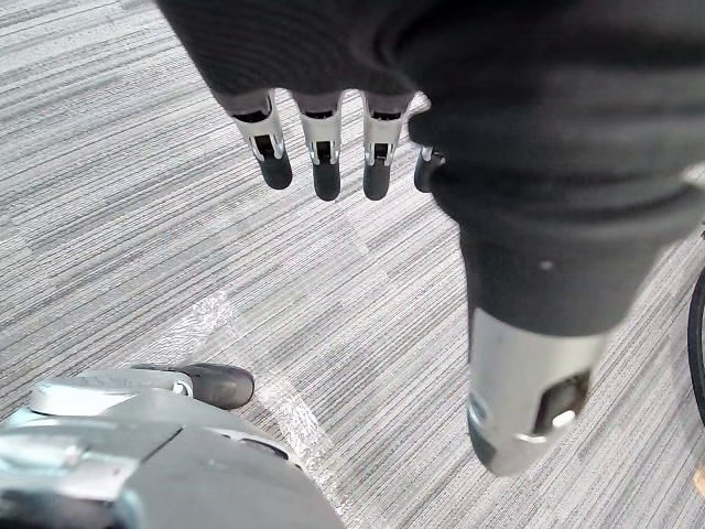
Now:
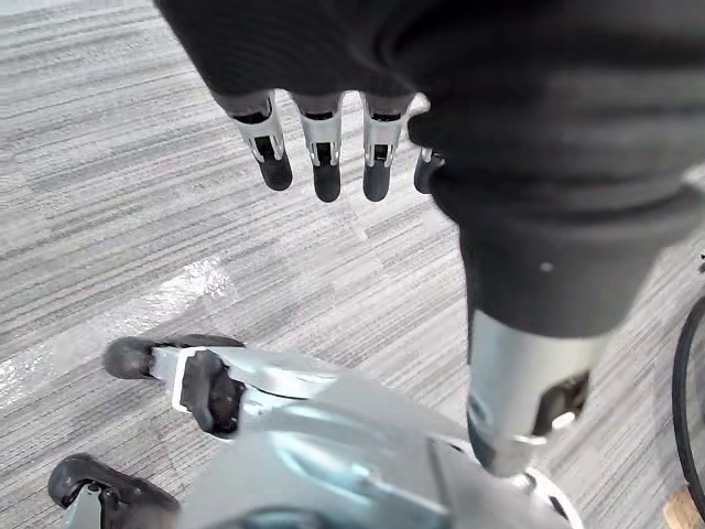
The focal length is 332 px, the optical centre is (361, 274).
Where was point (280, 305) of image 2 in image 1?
[291, 330]
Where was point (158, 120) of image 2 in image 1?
[148, 163]
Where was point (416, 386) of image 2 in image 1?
[436, 392]
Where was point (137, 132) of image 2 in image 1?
[128, 178]
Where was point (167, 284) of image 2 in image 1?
[177, 326]
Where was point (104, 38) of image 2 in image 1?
[83, 89]
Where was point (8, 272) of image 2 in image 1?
[19, 335]
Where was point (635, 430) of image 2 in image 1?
[657, 405]
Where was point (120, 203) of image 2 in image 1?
[121, 251]
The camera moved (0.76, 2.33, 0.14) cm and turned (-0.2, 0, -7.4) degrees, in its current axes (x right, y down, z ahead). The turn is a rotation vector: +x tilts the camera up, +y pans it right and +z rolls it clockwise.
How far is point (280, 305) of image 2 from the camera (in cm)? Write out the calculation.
In image 1: (291, 330)
Lens distortion: small
Corrected for the turn = (291, 330) rotated by (0.2, 0, 7.4) degrees = (284, 319)
Parallax in y = 319 − 305 = 14 px
Pixels from centre = 319 − 274 = 45 px
Depth = (focal length × move down − pixels from centre × move ahead) / parallax = (332 × 2.33 − 45 × 0.14) / 14 = (773.56 − 6.3) / 14 = 767.26 / 14 = 54.8 cm
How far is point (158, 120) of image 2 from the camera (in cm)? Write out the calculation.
In image 1: (148, 163)
Lens distortion: small
Corrected for the turn = (148, 163) rotated by (0.2, 0, 7.4) degrees = (164, 135)
Parallax in y = 135 − 120 = 15 px
Pixels from centre = 135 − 274 = -139 px
Depth = (focal length × move down − pixels from centre × move ahead) / parallax = (332 × 2.33 − (-139) × 0.14) / 15 = (773.56 − (-19.46)) / 15 = 793.02 / 15 = 52.9 cm
